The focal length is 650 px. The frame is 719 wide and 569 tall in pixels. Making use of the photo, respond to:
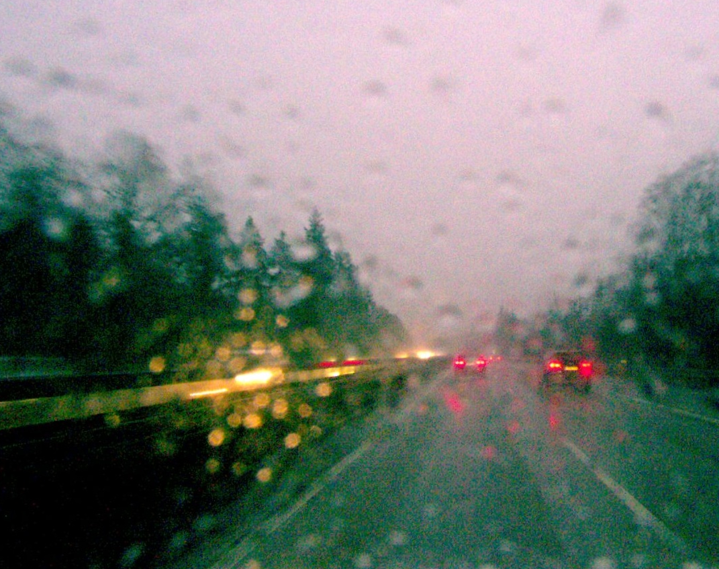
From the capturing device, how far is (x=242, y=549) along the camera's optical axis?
525 cm

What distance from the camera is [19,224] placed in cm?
4834

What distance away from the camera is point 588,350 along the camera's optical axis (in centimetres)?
2319

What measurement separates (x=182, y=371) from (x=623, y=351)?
3653 cm

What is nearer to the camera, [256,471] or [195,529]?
[195,529]

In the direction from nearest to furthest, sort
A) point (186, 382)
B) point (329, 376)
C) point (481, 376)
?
point (186, 382), point (329, 376), point (481, 376)

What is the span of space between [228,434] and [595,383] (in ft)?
53.6

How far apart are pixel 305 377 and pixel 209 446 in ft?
23.2

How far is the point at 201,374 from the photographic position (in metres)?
9.79

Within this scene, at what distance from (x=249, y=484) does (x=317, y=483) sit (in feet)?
2.62

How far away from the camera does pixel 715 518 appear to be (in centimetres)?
523

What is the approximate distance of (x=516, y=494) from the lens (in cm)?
654

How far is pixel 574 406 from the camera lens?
23058 millimetres

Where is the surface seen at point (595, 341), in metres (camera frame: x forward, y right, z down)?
(23.16, 8.78, 2.04)

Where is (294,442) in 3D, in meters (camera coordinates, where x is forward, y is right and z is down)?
(11.10, -1.07, 2.63)

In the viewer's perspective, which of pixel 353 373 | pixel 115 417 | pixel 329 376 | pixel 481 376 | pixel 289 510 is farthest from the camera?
pixel 481 376

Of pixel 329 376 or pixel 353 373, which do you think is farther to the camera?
pixel 353 373

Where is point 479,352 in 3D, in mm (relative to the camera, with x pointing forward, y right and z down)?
(35957, 6814, 3734)

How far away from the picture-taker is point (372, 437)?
1187cm

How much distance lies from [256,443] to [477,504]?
3949 millimetres

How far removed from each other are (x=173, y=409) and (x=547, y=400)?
55.4ft

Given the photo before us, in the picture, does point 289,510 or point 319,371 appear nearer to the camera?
point 289,510

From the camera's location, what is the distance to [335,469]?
862 cm
